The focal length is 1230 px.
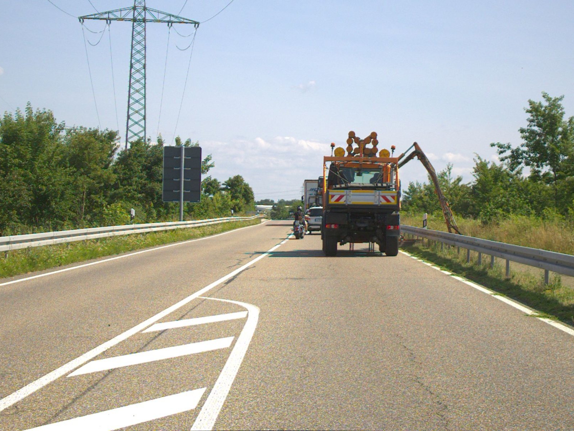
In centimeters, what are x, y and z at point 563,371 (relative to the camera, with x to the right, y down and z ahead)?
(255, 142, 1140)

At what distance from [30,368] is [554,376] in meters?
4.73

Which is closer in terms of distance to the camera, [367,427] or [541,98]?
[367,427]

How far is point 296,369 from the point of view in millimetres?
11300

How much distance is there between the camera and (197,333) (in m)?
14.3

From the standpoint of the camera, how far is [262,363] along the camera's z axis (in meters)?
11.7

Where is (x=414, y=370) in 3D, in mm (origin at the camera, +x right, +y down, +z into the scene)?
(1167, 1410, 11296)

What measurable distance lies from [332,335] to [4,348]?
3762 millimetres

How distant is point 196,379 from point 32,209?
4622 centimetres

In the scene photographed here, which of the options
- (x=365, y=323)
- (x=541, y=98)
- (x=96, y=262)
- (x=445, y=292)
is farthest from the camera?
(x=541, y=98)

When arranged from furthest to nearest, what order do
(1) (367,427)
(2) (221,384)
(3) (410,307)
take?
(3) (410,307) → (2) (221,384) → (1) (367,427)

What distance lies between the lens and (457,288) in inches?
870

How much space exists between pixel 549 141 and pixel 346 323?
140 feet

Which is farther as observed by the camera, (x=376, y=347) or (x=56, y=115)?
(x=56, y=115)

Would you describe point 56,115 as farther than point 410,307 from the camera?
Yes

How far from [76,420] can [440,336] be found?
21.4 feet

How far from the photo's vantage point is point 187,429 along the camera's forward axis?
8.30 m

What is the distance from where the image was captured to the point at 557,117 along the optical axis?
56059mm

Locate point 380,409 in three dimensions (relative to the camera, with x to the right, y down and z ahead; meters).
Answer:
(0.69, 1.43, 9.17)

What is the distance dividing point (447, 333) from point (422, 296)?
5.93m

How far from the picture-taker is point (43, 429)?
8161mm

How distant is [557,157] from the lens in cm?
5636

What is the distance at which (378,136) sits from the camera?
3824 centimetres
